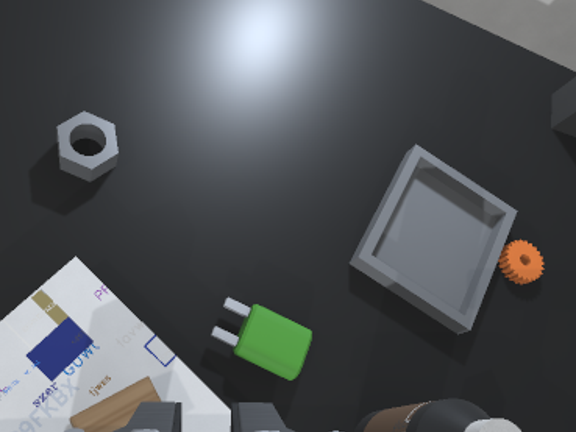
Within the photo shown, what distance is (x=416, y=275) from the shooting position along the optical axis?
47.5 cm

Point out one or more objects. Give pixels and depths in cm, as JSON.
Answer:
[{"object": "tray", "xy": [436, 239], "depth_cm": 49.4}, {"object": "nut", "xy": [86, 131], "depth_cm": 41.9}, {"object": "block", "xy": [114, 409], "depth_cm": 31.3}, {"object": "book", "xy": [64, 376], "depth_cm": 33.6}, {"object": "charger", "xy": [267, 339], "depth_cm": 39.8}, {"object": "gear", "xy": [520, 262], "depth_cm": 50.4}]

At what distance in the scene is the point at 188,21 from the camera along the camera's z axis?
49.6 centimetres

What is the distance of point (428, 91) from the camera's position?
55.4 centimetres

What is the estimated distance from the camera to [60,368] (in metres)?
0.336

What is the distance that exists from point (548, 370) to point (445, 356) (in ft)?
0.287

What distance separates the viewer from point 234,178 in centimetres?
45.6

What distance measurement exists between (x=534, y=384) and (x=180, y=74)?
14.06 inches

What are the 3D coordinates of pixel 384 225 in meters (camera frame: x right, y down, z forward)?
(0.071, 0.007, 0.468)

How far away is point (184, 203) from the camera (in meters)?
0.435

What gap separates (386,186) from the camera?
1.643 ft

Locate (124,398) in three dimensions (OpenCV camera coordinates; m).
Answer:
(-0.088, 0.098, 0.316)

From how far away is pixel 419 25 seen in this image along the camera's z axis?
22.83 inches
